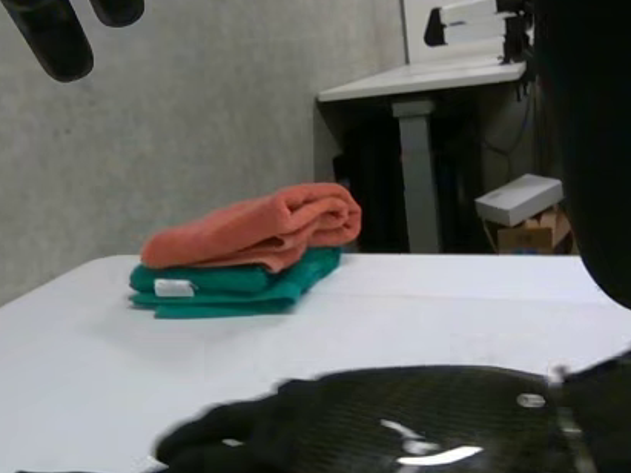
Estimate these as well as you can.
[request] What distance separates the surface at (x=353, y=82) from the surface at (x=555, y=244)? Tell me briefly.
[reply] Best guess: 0.87 m.
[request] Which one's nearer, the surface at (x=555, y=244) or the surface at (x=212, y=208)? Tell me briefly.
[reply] It looks like the surface at (x=212, y=208) is nearer.
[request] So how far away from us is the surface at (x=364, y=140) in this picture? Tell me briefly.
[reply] The surface at (x=364, y=140) sits about 2.05 m away.
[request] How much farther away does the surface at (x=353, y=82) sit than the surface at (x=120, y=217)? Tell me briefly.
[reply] 1.09 m more distance.
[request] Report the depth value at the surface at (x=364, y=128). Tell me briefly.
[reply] About 2.08 m.
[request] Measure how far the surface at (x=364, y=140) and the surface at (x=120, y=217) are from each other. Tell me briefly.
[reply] Looks like 1.17 m.
